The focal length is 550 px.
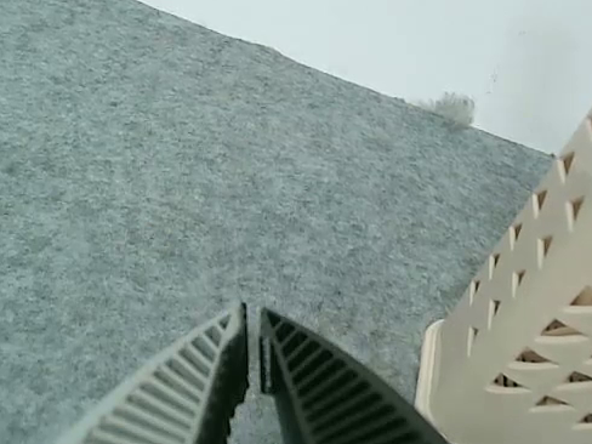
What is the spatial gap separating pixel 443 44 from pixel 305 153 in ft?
0.441

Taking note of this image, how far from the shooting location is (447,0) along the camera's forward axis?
1.203 feet

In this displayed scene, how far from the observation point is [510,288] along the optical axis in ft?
0.634

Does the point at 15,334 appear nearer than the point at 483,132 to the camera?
Yes

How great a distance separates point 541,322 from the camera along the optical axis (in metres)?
0.174

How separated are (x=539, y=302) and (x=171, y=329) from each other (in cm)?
14.5

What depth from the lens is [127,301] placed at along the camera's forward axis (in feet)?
0.781

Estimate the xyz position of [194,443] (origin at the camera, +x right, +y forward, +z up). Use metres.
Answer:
(-0.016, 0.086, -0.035)

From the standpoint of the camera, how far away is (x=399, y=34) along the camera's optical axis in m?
0.389

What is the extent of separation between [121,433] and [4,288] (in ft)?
0.557

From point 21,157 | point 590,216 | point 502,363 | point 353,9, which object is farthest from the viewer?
point 353,9

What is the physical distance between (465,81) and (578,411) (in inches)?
10.67

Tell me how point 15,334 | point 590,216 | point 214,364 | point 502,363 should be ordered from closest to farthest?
point 214,364
point 590,216
point 502,363
point 15,334

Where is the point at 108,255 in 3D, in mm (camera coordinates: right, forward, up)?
(-86, 253, -15)

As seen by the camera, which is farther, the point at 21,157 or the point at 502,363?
the point at 21,157

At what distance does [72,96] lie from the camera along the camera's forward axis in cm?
32.7

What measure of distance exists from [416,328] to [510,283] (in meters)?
0.079

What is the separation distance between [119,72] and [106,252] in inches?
5.98

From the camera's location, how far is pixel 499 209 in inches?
13.89

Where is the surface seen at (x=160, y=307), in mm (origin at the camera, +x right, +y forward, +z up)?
(-59, 239, -37)

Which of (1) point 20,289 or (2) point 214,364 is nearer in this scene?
(2) point 214,364

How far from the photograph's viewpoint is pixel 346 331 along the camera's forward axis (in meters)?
0.255

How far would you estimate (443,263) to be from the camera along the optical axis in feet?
0.997
